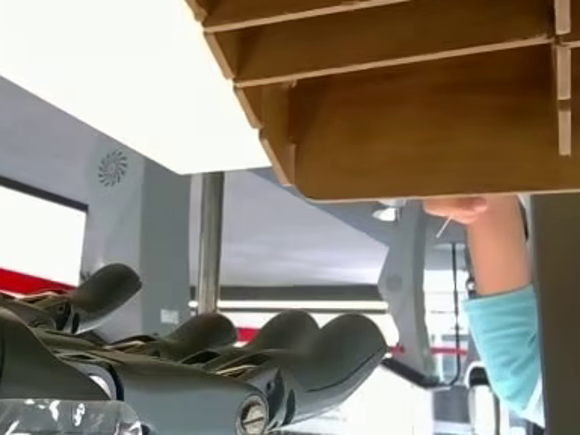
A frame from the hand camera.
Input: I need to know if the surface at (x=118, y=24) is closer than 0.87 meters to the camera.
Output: yes
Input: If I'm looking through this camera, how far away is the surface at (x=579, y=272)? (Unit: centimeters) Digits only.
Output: 29.0
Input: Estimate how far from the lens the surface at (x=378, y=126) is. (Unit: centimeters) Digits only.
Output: 25.2
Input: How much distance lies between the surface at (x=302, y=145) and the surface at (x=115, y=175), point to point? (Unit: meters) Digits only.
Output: 1.381
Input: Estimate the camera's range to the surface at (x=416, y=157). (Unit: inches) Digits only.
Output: 9.6
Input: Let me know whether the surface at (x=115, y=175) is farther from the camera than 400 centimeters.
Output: no
